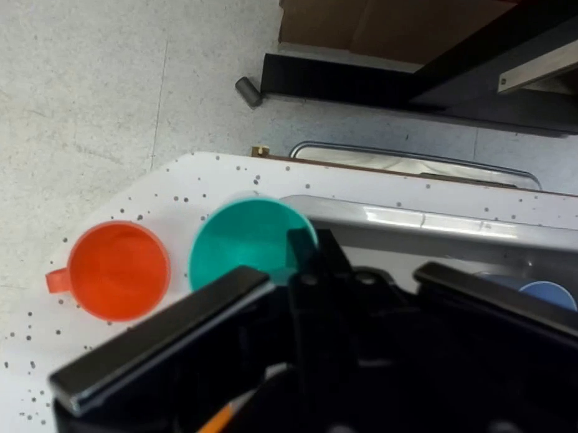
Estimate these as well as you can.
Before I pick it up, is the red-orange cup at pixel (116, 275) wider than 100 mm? No
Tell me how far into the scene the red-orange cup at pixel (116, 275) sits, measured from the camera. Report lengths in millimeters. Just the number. 276
